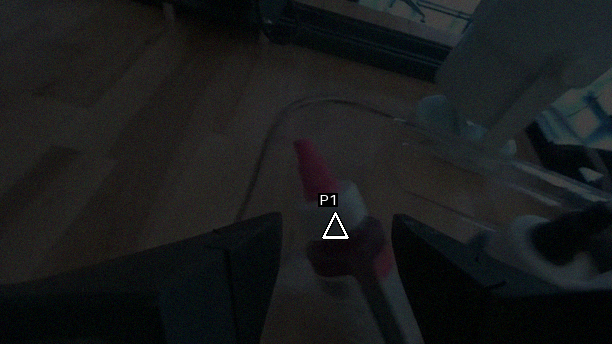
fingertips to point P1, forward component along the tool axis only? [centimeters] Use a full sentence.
Looking down the gripper's axis, the fingertips are behind point P1 by 0.7 cm.
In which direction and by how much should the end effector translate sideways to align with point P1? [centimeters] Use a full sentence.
Laterally, point P1 lies away from the gripper tips by 0.2 cm left.
